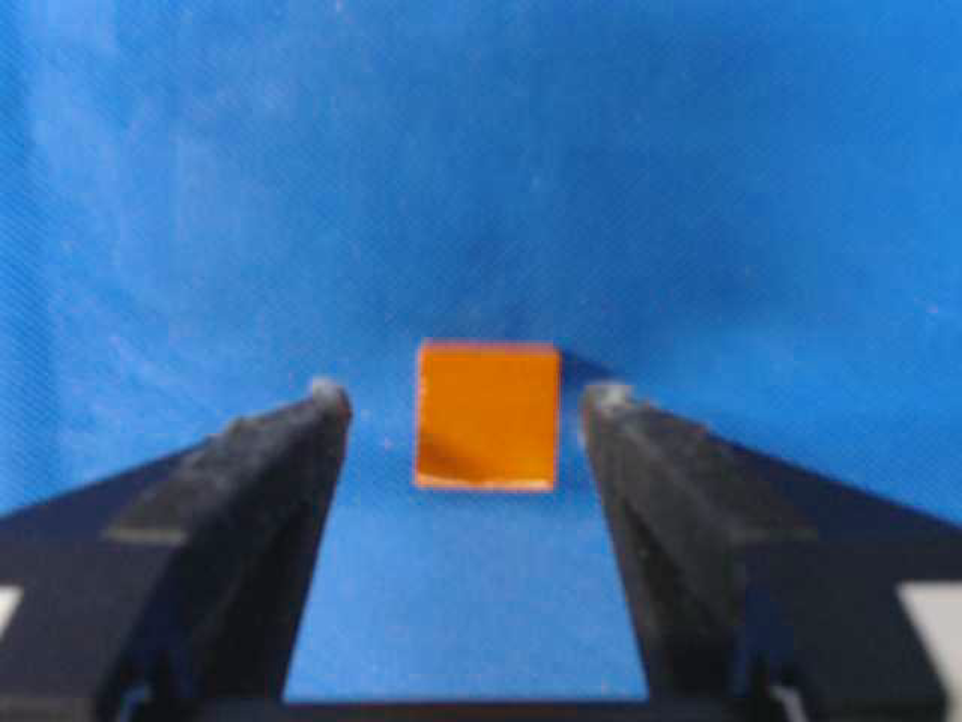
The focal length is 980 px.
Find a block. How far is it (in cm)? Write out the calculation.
Position in the image: (489, 414)
Opposite edges: (485, 490), (489, 344)
Apparent size = √((489 − 485)² + (490 − 344)²) = 146 px
Physical size ≈ 2.7 cm
Distance from the camera = focal length × physical size / apparent size = 980 × 2.7 / 146 = 18.1 cm
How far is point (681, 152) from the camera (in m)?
0.196
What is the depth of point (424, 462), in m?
0.178
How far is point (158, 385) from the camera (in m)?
0.199
